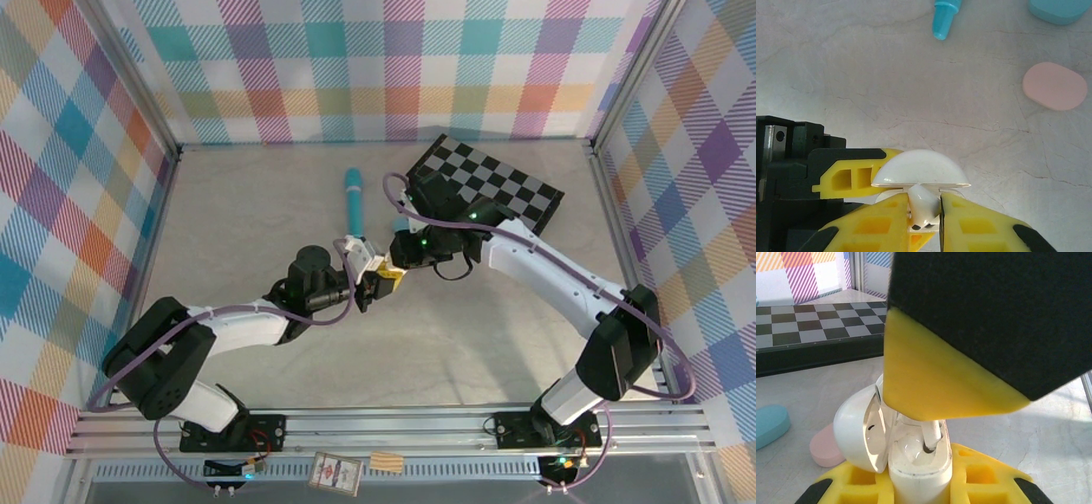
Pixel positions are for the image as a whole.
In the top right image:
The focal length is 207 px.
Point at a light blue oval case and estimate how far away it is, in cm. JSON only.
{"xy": [1057, 10], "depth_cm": 20.6}
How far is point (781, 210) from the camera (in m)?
0.105
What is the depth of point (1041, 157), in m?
0.234
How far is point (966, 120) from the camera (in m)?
0.265
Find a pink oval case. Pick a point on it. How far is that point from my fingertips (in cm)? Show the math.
Where the fingertips would meet: pixel (924, 204), depth ≈ 9.3 cm
Pink oval case: pixel (1054, 85), depth ≈ 20.8 cm
Forward = object depth - fingertip depth = 20.8 - 9.3 = 11.5 cm
Right of the fingertips ≈ 13.4 cm
Down from the fingertips ≈ -7.7 cm
Straight-line distance = sqrt(forward^2 + right^2 + down^2) = sqrt(11.5^2 + 13.4^2 + (-7.7)^2) = 19.3 cm
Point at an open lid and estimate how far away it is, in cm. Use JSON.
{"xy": [920, 169], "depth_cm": 9.4}
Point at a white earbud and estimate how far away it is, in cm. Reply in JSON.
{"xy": [924, 205], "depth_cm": 8.5}
